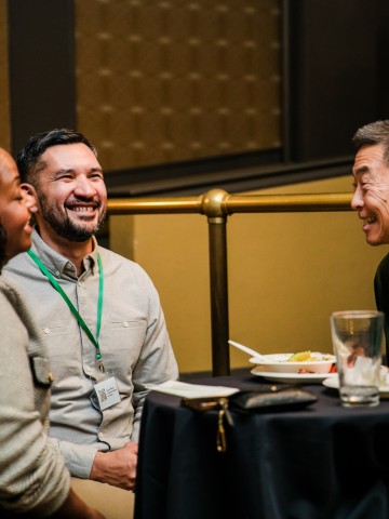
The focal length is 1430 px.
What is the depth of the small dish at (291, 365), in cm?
303.2
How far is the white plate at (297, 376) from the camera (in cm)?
297.2
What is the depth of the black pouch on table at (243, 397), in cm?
255.8
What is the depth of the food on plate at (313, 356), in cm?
314.4
